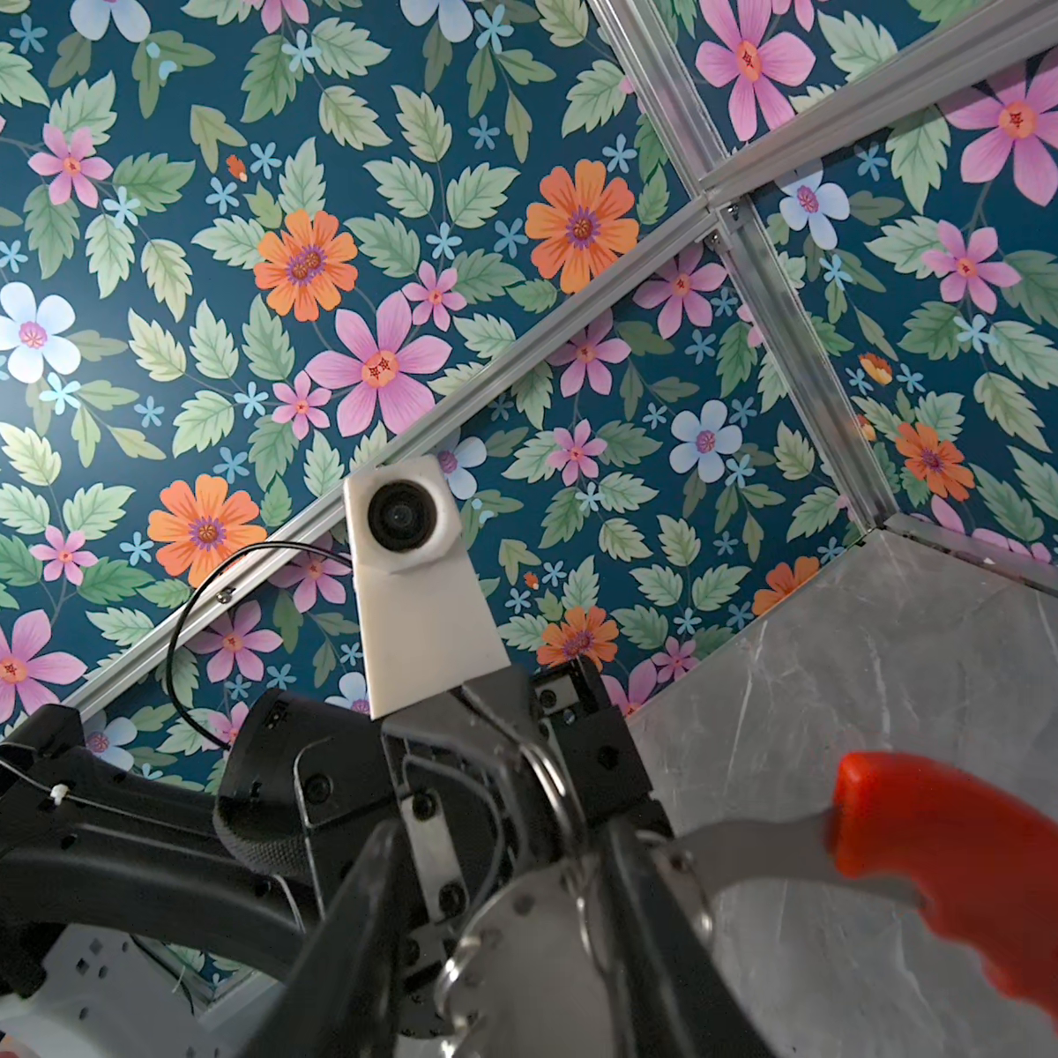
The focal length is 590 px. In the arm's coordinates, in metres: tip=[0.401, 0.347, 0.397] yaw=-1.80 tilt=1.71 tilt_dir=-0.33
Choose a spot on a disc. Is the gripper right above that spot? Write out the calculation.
Disc: pixel (527, 953)
Going straight down, the gripper lands at: (524, 891)
Gap right in the picture ≈ -0.003 m
Gap up in the picture ≈ -0.007 m
Picture right, in the arm's axes = (cos(yaw), sin(yaw)) = (cos(-1.80), sin(-1.80)) = (-0.227, -0.974)
Picture up, in the arm's axes = (-sin(yaw), cos(yaw)) = (0.974, -0.227)
Move = gap right · picture right + gap up · picture up = -0.003 · (-0.227, -0.974) + (-0.007) · (0.974, -0.227) = (-0.006, 0.005) m
Goal = tip + move = (0.401, 0.347) + (-0.006, 0.005) = (0.395, 0.352) m
Length of the move = √((-0.006)² + 0.005²) = 0.008 m
Lined up (within 0.02 m)? 0.008 < 0.02, so yes
